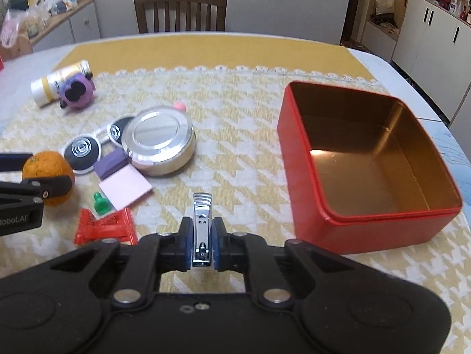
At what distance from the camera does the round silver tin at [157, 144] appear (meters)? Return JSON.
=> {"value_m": 0.247}
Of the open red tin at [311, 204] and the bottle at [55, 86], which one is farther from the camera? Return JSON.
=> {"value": "bottle"}
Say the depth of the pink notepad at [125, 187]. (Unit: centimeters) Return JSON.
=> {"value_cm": 24.1}
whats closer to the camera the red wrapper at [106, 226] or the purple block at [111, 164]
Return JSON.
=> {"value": "red wrapper"}
